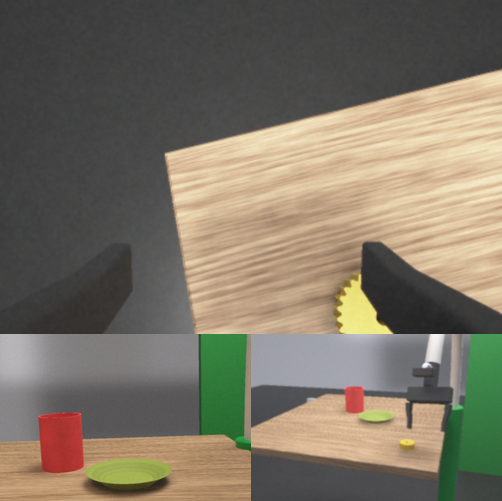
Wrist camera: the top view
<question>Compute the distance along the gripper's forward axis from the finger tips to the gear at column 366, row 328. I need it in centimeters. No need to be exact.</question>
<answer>About 4 cm.</answer>
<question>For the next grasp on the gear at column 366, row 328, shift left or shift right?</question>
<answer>Looks like right.</answer>
